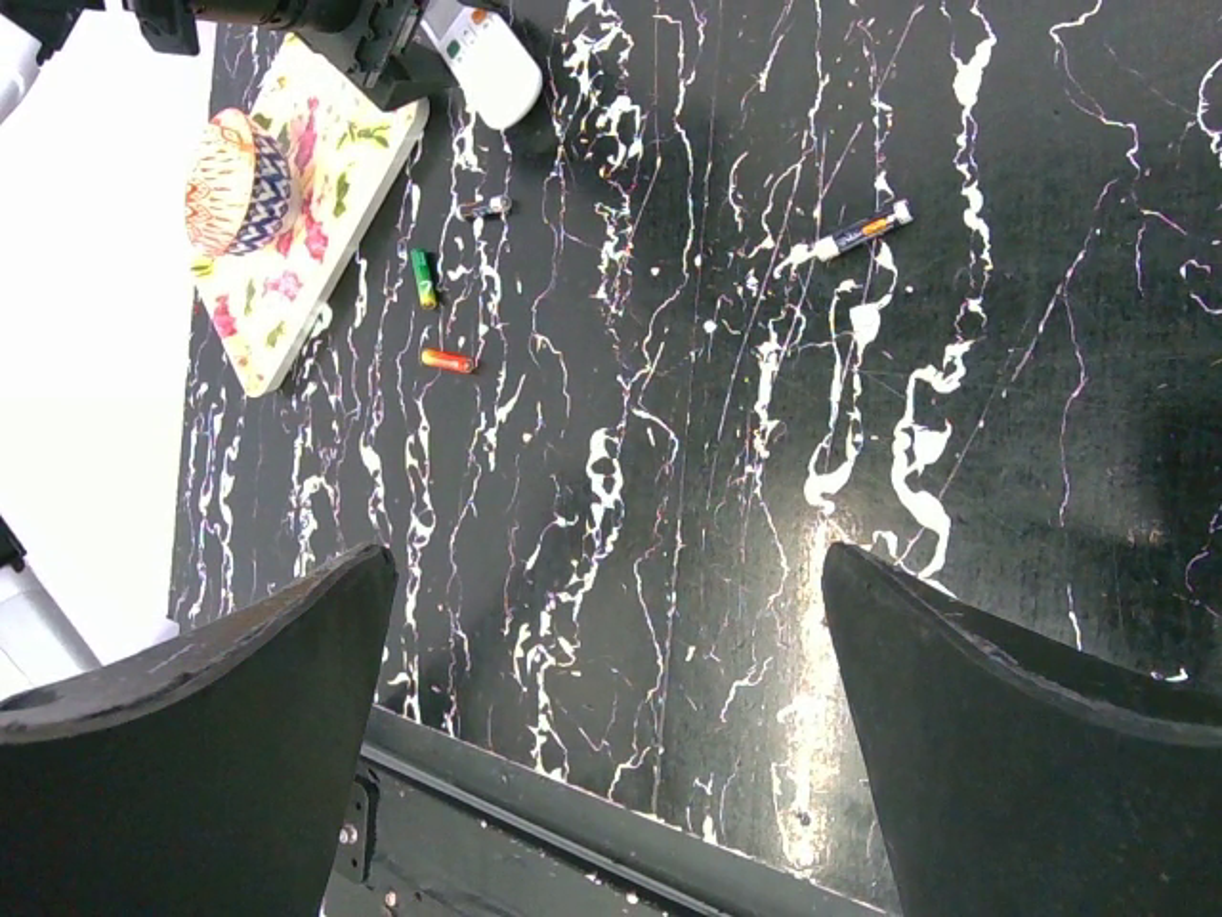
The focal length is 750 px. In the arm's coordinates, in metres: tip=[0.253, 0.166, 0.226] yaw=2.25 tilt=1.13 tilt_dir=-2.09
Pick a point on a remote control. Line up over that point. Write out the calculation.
Remote control: at (482, 48)
Where the gripper would land: (928, 560)
Offset right in the image ≈ -0.234 m
Offset up in the image ≈ 0.320 m
Image right, in the arm's axes = (cos(yaw), sin(yaw)) = (cos(2.25), sin(2.25)) = (-0.628, 0.778)
Image up, in the arm's axes = (-sin(yaw), cos(yaw)) = (-0.778, -0.628)
Move = offset right · image right + offset up · image up = -0.234 · (-0.628, 0.778) + 0.320 · (-0.778, -0.628) = (-0.102, -0.383) m
Target = tip + move = (0.253, 0.166) + (-0.102, -0.383) = (0.151, -0.217) m
Distance to move = √((-0.102)² + (-0.383)²) = 0.396 m
Lined up before the move (within 0.02 m)? 0.396 ≥ 0.02, so no
